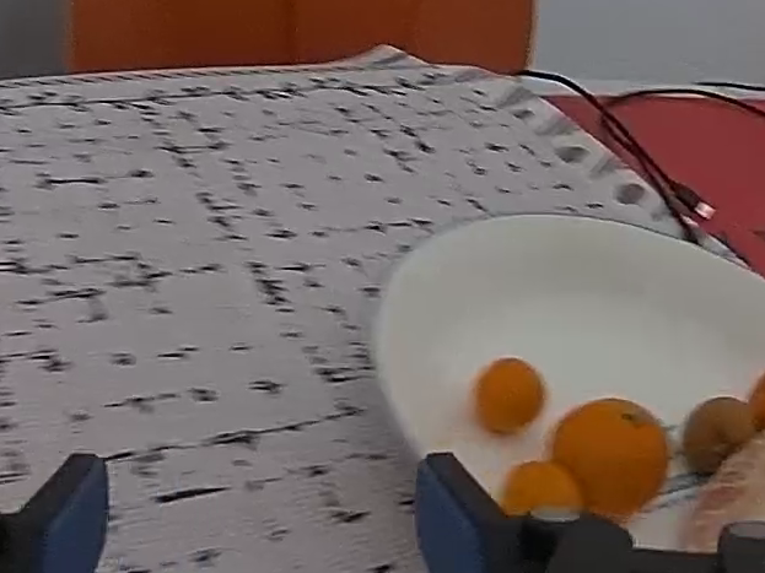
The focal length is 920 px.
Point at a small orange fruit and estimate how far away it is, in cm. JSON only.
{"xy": [510, 393], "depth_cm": 28.8}
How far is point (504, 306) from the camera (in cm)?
33.3
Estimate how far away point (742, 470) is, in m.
0.259
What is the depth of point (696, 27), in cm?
99.3
